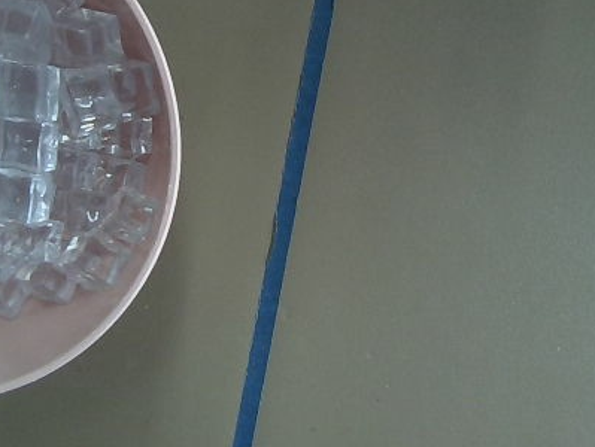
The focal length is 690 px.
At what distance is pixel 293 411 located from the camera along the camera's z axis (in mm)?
373

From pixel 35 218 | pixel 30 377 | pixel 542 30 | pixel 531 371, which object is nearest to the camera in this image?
pixel 30 377

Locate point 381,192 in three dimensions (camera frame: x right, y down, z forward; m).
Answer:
(0.043, -0.016, 0.355)

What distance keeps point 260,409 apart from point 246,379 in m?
0.018

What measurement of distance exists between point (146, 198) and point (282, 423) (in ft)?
0.492

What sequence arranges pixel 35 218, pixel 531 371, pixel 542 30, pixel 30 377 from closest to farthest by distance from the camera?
pixel 30 377 < pixel 35 218 < pixel 542 30 < pixel 531 371

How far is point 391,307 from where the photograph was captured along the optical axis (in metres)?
0.365

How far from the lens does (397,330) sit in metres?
0.366

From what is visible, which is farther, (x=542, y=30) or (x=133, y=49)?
(x=542, y=30)

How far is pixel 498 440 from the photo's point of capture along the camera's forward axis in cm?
37.6

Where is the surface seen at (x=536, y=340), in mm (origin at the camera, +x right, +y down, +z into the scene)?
(124, 60, 368)

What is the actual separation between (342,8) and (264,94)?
0.191 ft

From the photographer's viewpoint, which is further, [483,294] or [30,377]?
[483,294]

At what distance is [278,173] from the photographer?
0.353m

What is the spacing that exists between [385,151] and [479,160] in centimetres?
4.8

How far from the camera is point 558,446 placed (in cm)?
37.7

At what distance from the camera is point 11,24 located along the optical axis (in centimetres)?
28.8

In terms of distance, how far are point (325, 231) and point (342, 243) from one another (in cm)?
1.1

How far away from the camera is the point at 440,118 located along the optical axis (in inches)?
13.76

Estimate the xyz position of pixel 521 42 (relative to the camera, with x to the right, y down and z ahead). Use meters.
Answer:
(0.112, -0.091, 0.344)

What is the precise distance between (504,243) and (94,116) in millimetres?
213

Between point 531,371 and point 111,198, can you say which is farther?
point 531,371

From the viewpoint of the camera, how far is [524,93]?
1.141 ft
